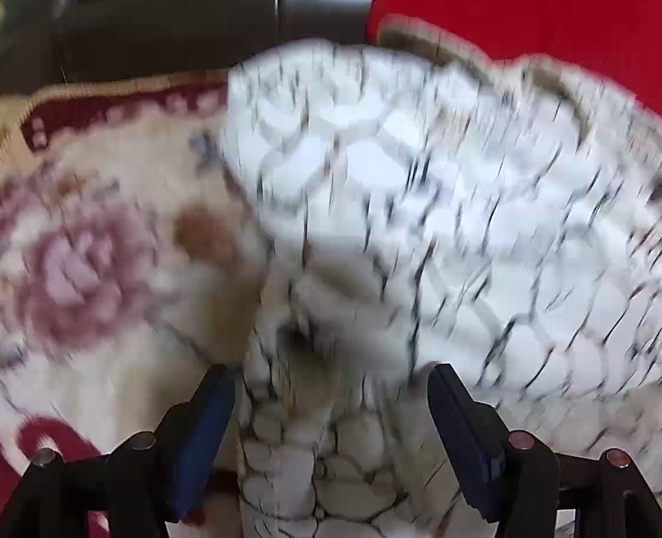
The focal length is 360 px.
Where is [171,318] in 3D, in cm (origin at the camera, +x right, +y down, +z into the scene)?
(-8.1, 2.5, 16.8)

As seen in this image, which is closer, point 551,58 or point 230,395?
point 230,395

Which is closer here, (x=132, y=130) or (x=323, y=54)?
(x=323, y=54)

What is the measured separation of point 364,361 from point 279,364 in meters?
0.032

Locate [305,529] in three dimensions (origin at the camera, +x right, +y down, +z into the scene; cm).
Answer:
(-0.9, 9.3, 10.4)

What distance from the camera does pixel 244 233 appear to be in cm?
20.2

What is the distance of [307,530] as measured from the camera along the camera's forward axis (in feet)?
0.340

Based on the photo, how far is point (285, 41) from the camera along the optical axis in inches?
12.28

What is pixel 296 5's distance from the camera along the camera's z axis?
29.5 centimetres

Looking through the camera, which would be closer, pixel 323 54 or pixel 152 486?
pixel 152 486

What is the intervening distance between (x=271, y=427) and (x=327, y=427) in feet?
0.067

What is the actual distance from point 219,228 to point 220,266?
28mm

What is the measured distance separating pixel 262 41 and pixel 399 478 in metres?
0.381

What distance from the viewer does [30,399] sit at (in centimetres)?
13.6

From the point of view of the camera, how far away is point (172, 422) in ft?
0.264

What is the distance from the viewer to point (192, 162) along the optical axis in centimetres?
23.8

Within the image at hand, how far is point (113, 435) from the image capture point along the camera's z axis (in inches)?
5.22

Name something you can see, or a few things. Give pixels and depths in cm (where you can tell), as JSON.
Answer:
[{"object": "white garment", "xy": [447, 224]}, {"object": "floral blanket", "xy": [66, 255], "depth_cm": 19.0}]
